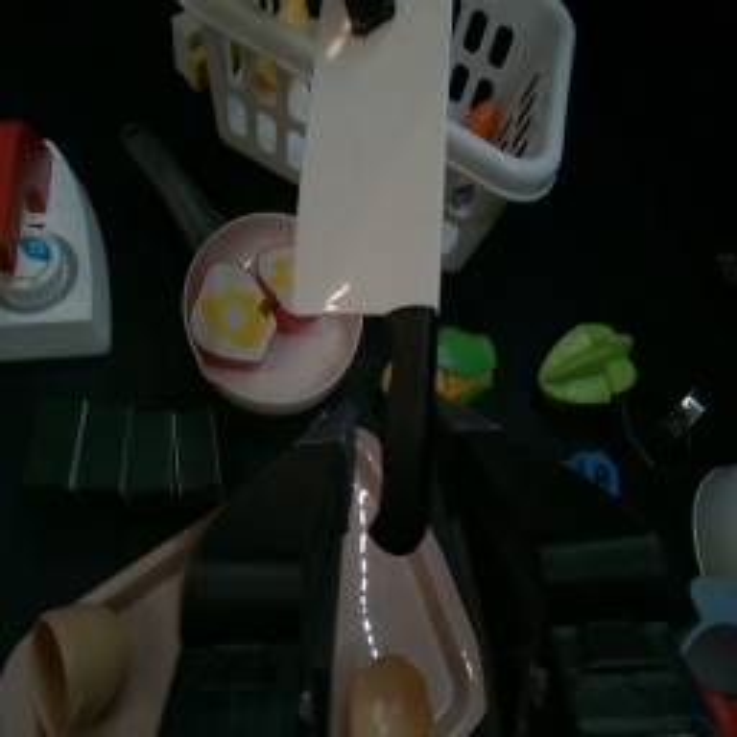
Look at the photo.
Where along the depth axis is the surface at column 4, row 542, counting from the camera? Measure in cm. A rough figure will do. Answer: Maybe 24 cm.
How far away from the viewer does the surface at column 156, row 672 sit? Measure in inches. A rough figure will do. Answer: Approximately 9 in.
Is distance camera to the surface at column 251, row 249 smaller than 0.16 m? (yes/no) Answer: No
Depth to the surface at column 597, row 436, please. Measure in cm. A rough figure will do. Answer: Roughly 35 cm.
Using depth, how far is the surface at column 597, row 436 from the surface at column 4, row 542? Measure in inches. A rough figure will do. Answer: My estimate is 15 in.
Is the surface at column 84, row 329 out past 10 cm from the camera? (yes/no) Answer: Yes
